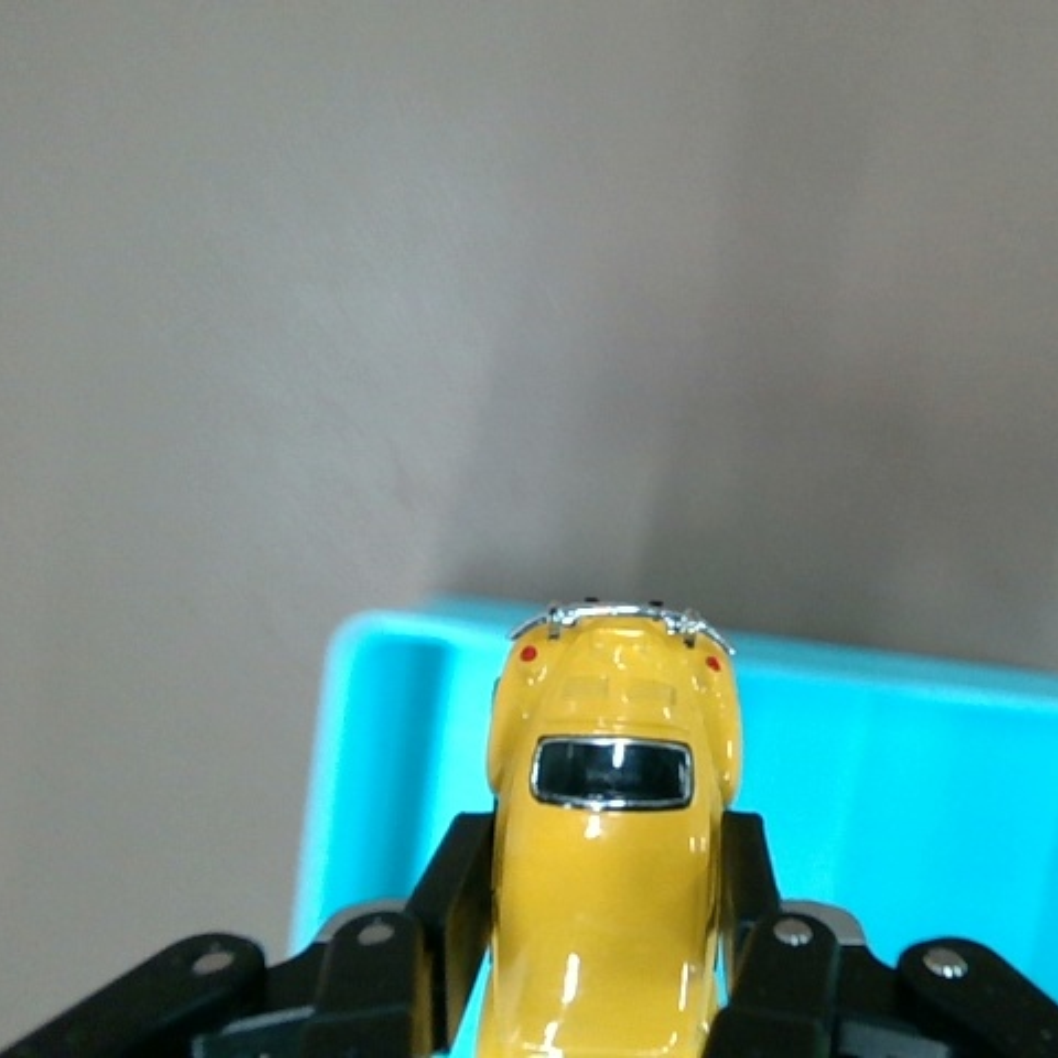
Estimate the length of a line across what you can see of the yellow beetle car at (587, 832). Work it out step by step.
Physical span ≈ 3.9 cm
Opposite edges: (494, 829), (723, 837)
Apparent span = √((723 - 494)² + (837 - 829)²) = 229 px
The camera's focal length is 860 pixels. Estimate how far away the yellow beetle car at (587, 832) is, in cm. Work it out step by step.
Depth = focal length · physical span / apparent span = 860 · 3.9 / 229 = 14.6 cm
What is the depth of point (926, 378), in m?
0.363
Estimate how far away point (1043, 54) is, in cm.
35.7
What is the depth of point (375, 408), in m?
0.333
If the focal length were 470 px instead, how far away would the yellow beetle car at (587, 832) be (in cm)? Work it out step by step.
Depth = focal length · physical span / apparent span = 470 · 3.9 / 229 = 8.0 cm
